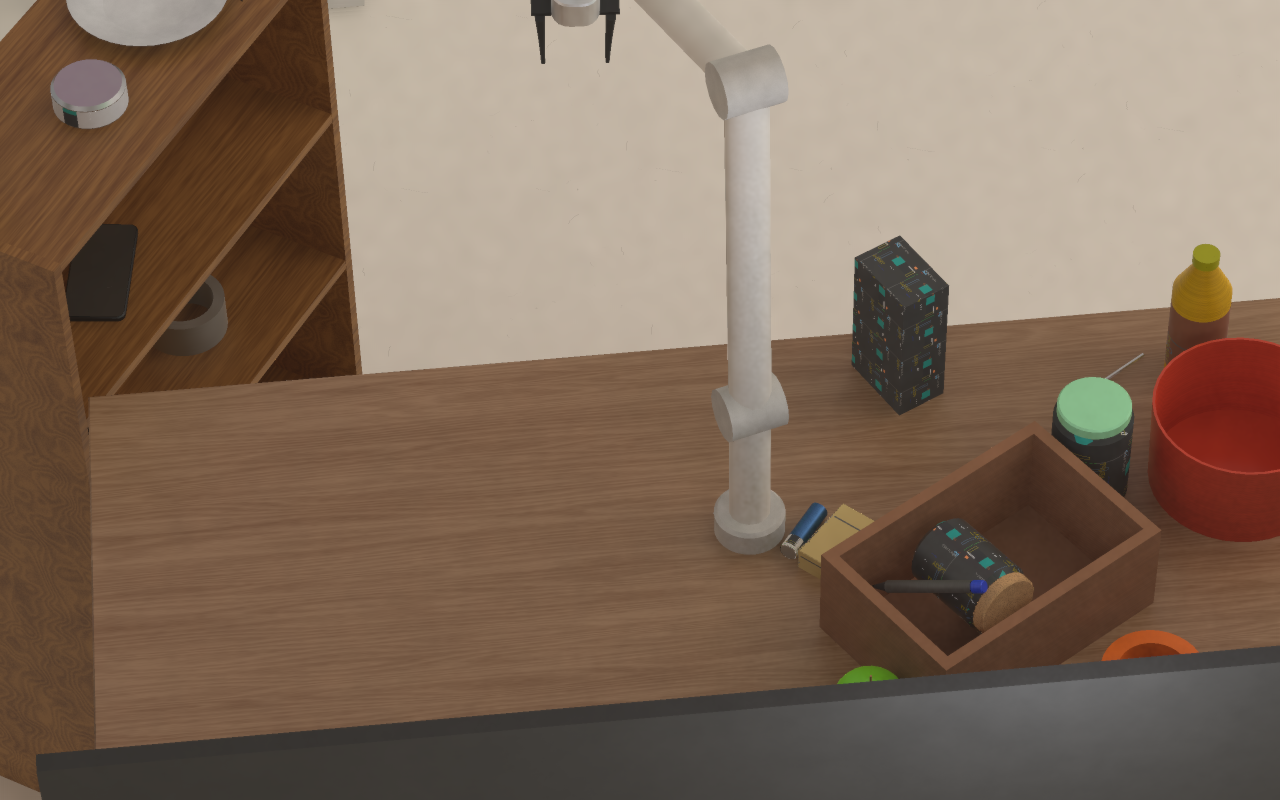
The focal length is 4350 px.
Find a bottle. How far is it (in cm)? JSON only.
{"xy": [1198, 303], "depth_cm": 478.1}
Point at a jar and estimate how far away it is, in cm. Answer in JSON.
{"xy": [971, 561], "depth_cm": 454.9}
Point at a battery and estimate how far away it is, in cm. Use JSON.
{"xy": [803, 530], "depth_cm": 472.3}
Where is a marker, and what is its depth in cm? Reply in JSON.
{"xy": [933, 586], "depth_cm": 455.0}
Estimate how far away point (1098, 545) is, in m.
4.68
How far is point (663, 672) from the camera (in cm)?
462.0
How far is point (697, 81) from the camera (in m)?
6.42
